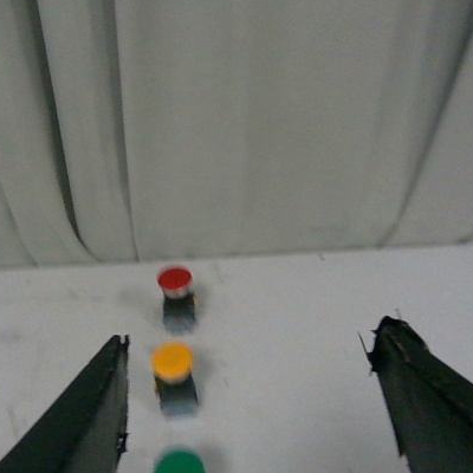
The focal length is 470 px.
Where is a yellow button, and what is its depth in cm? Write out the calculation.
Pixel: (173, 357)
Edge pixels: (151, 363), (192, 363)
Apparent size = 192 − 151 = 41 px
Real size ≈ 3.6 cm
Depth = focal length × real size ÷ apparent size = 470 × 3.6 ÷ 41 = 41.3 cm
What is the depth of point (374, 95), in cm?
47.0
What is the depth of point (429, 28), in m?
0.44
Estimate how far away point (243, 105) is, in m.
0.48
